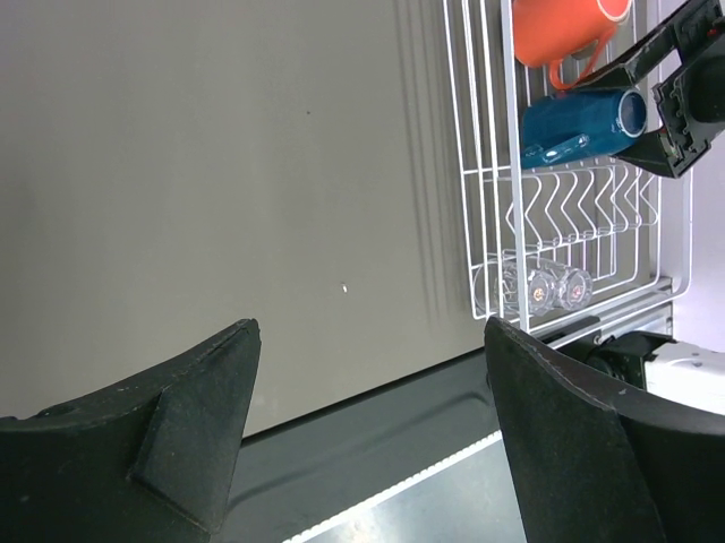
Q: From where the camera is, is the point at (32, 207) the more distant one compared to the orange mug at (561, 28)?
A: No
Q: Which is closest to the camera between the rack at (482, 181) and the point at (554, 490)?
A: The point at (554, 490)
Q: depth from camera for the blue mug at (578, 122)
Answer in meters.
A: 0.460 m
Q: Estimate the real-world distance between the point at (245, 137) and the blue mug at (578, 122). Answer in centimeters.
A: 33.9 cm
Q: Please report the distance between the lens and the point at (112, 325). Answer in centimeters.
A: 35.9 cm
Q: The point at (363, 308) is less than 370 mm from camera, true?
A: No
